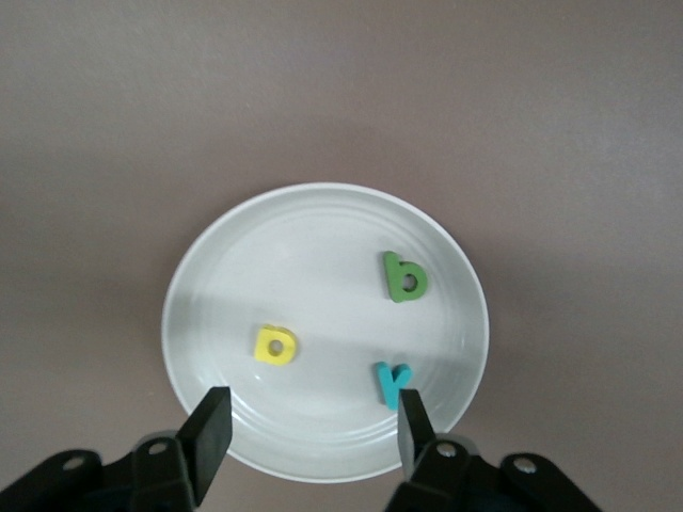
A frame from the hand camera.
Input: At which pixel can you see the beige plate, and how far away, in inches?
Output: 320,236, 10.1 inches
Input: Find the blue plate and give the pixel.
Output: I'd need a view that shows the blue plate, and this one doesn't.
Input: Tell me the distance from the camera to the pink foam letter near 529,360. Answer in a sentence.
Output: I can't answer that: there isn't a pink foam letter in the photo.
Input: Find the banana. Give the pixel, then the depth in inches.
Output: I can't find the banana in this picture.
